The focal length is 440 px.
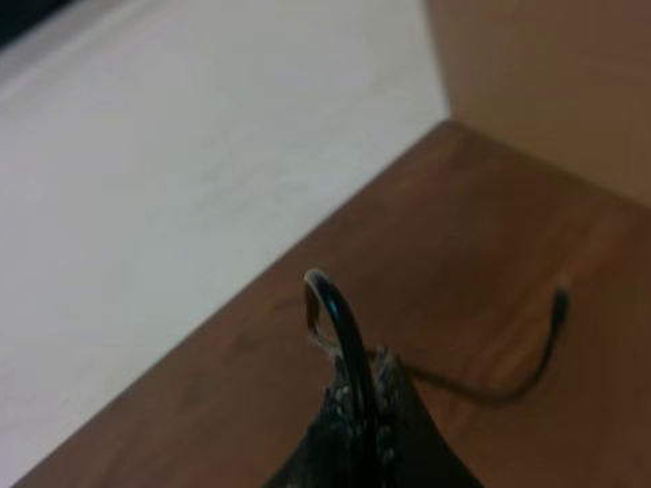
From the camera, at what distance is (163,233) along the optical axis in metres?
0.54

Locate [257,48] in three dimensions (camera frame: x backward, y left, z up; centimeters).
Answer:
(-49.2, 7.5, 21.7)

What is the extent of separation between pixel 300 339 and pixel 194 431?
168mm

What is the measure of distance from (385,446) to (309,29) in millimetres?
530

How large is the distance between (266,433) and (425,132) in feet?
1.62

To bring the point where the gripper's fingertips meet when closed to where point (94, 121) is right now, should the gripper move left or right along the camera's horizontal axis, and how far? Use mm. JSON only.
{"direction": "left", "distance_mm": 233}

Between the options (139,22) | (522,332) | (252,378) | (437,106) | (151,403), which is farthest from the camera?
(437,106)

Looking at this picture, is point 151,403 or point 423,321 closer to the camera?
point 423,321

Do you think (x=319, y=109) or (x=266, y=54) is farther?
(x=319, y=109)

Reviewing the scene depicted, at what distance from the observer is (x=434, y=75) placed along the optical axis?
646 millimetres

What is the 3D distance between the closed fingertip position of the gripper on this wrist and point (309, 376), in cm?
45.4

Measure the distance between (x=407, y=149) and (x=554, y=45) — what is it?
0.920 ft

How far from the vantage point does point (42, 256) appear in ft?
1.59

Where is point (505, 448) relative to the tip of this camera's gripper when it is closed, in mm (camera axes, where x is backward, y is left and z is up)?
(-305, -162, -157)

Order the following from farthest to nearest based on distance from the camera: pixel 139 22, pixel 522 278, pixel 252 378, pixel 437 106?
pixel 437 106, pixel 252 378, pixel 522 278, pixel 139 22

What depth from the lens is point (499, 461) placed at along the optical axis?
395mm

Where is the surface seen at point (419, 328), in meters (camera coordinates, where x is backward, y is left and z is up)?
(-0.510, -0.111, -0.099)

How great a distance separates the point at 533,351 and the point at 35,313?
543 mm

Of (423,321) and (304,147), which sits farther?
(304,147)

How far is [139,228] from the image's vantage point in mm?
525

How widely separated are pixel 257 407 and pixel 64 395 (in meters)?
0.26

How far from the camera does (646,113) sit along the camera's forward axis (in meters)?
0.41

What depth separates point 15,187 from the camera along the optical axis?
17.41 inches

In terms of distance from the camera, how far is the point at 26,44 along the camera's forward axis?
1.380ft

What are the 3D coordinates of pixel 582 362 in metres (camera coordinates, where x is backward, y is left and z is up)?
(-0.414, -0.254, -0.117)

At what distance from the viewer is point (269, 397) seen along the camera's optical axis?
1.756 feet

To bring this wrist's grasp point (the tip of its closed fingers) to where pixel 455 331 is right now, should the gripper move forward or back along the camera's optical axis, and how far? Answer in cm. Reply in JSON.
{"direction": "forward", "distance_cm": 39.5}
